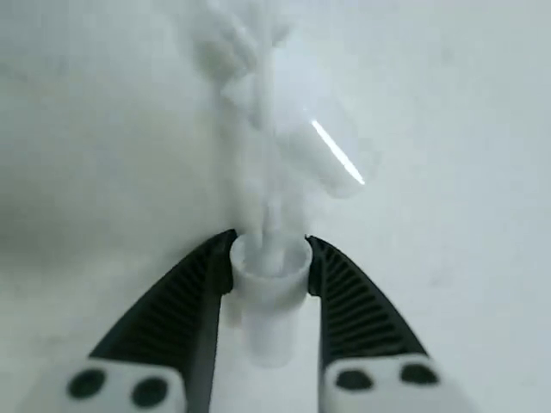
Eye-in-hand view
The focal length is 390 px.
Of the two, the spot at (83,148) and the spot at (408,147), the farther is the spot at (408,147).
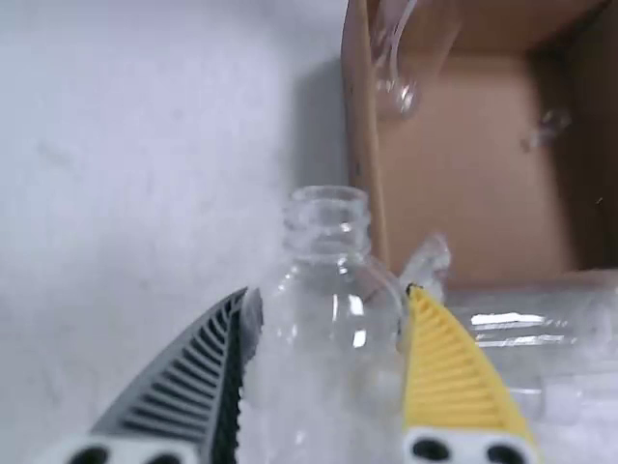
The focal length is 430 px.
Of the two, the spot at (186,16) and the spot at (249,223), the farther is the spot at (186,16).
